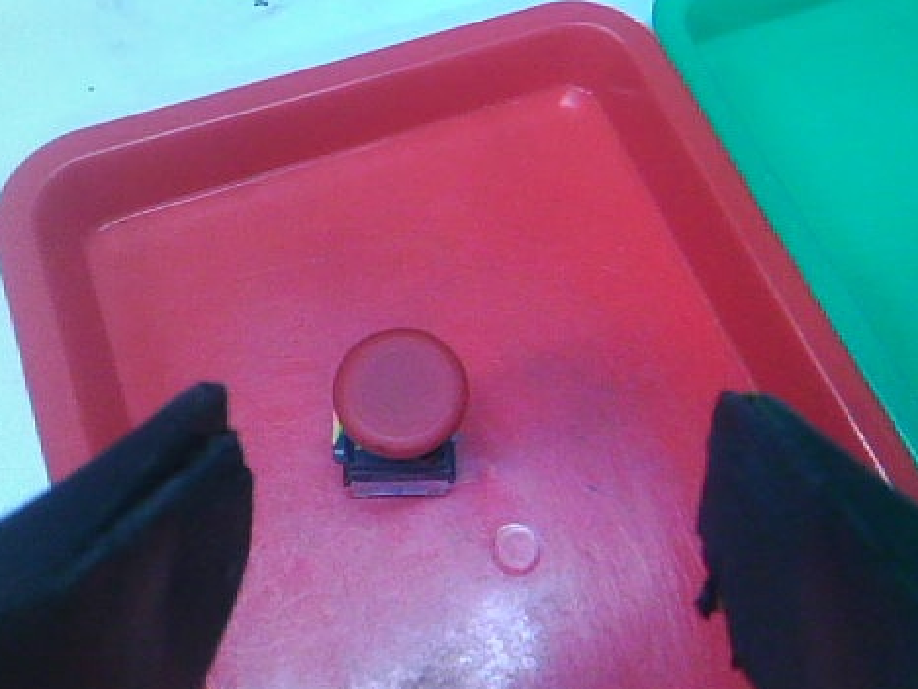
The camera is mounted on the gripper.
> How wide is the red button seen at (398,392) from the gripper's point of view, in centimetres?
~3.7 centimetres
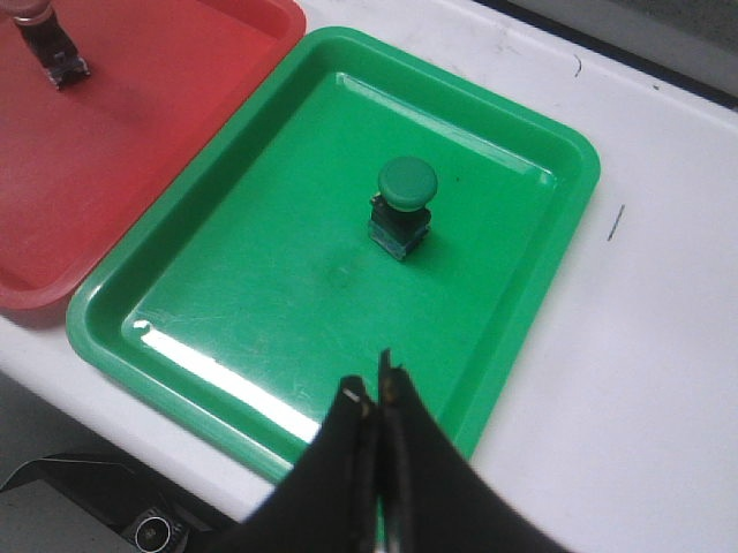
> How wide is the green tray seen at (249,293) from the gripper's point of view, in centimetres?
~25.8 centimetres
